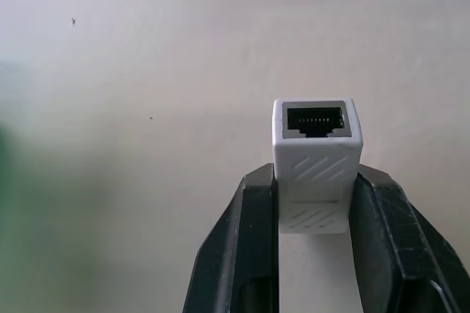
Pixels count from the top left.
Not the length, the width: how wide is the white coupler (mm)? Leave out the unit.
20
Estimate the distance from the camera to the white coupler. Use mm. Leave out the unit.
80
